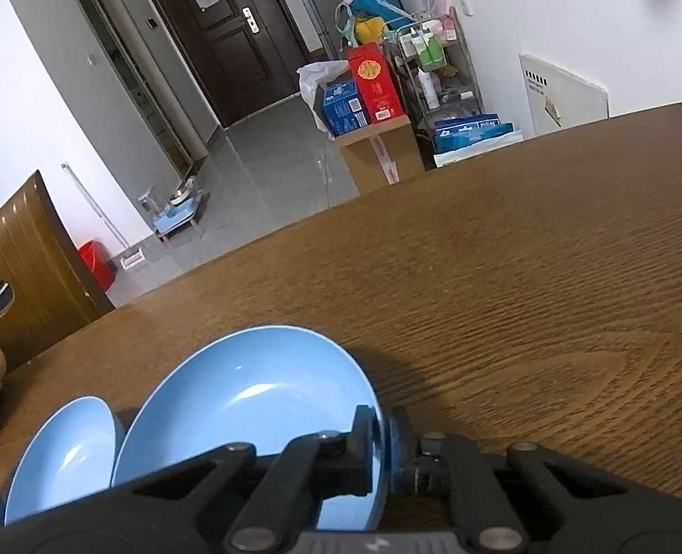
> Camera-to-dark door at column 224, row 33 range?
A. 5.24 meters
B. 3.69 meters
B. 3.69 meters
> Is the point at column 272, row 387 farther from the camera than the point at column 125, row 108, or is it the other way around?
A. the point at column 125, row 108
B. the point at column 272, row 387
A. the point at column 125, row 108
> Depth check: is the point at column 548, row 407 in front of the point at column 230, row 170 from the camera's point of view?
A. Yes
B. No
A. Yes
